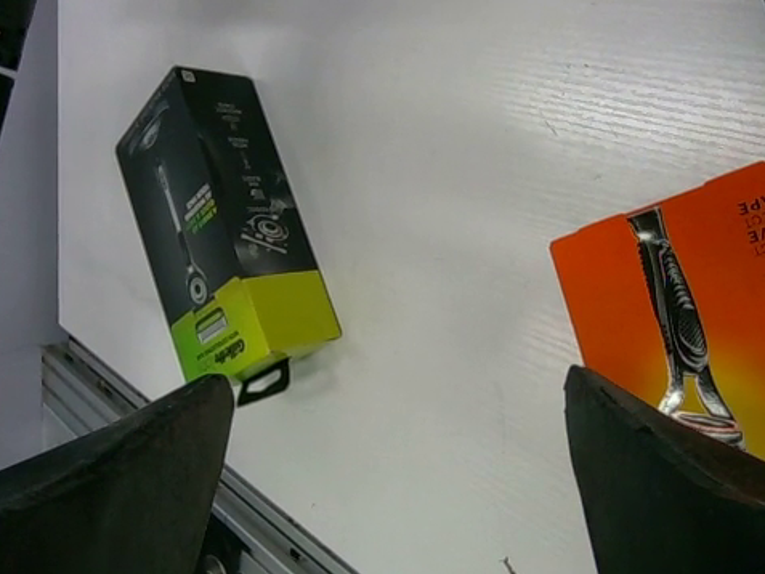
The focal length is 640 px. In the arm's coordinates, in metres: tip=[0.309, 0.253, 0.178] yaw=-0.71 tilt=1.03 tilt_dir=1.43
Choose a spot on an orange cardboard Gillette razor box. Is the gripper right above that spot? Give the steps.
Orange cardboard Gillette razor box: pixel (716, 302)
Going straight down, the gripper lands at: (622, 334)
Error right in the image ≈ 0.034 m
Error up in the image ≈ 0.013 m
Image right, in the arm's axes = (cos(yaw), sin(yaw)) = (cos(-0.71), sin(-0.71)) = (0.758, -0.652)
Image up, in the arm's axes = (-sin(yaw), cos(yaw)) = (0.652, 0.758)
Move = error right * image right + error up * image up = 0.034 * (0.758, -0.652) + 0.013 * (0.652, 0.758) = (0.034, -0.012) m
Target = tip + move = (0.309, 0.253) + (0.034, -0.012) = (0.343, 0.241) m
Distance to move = sqrt(0.034^2 + (-0.012)^2) = 0.036 m
Lined up (within 0.02 m)? 0.036 >= 0.02, so no
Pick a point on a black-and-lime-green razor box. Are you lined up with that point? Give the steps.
Black-and-lime-green razor box: pixel (239, 281)
Going straight down, the gripper lands at: (622, 334)
Error right in the image ≈ -0.201 m
Error up in the image ≈ 0.019 m
Image right, in the arm's axes = (cos(yaw), sin(yaw)) = (cos(-0.71), sin(-0.71)) = (0.758, -0.652)
Image up, in the arm's axes = (-sin(yaw), cos(yaw)) = (0.652, 0.758)
Move = error right * image right + error up * image up = -0.201 * (0.758, -0.652) + 0.019 * (0.652, 0.758) = (-0.140, 0.145) m
Target = tip + move = (0.309, 0.253) + (-0.140, 0.145) = (0.169, 0.398) m
Distance to move = sqrt((-0.140)^2 + 0.145^2) = 0.202 m
Lined up (within 0.02 m)? 0.202 >= 0.02, so no
